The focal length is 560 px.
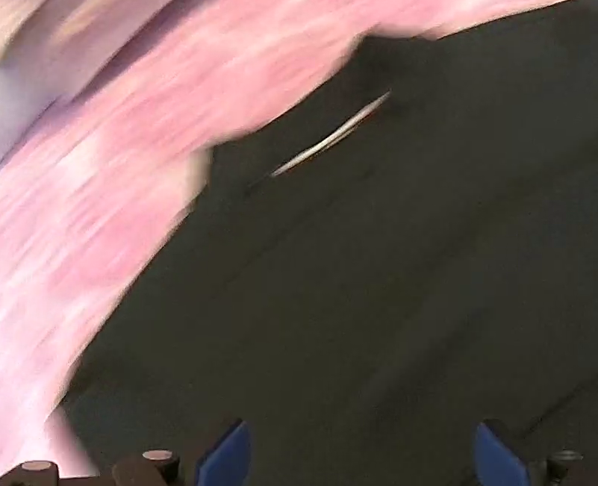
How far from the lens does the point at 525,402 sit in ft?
0.816

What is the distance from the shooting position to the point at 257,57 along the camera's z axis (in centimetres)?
44.6

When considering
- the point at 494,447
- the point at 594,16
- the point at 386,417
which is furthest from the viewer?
the point at 594,16

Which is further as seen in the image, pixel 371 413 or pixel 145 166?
pixel 145 166

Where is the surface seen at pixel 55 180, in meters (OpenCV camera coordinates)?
(-0.220, -0.061, 0.468)

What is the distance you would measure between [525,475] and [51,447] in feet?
1.100

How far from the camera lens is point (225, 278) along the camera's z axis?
0.345 m

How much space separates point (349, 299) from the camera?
309mm

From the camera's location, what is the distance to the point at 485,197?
1.020ft

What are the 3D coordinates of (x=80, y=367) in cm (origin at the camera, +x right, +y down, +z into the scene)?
(-14.9, 8.0, 35.0)

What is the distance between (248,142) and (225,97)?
0.063 m

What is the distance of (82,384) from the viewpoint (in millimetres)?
341

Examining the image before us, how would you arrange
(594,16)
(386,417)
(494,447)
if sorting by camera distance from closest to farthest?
(494,447), (386,417), (594,16)

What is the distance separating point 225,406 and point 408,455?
10.7 centimetres

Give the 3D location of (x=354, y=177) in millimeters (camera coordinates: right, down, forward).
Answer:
(34, -42, 351)

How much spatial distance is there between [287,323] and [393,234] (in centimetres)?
8.0

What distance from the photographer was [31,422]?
1.154 ft

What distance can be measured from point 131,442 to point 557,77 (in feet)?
1.177

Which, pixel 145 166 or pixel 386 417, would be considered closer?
pixel 386 417

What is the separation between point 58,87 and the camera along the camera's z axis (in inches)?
19.99

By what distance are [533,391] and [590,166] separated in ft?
0.462

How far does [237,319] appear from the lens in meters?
0.327

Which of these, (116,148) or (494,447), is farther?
(116,148)
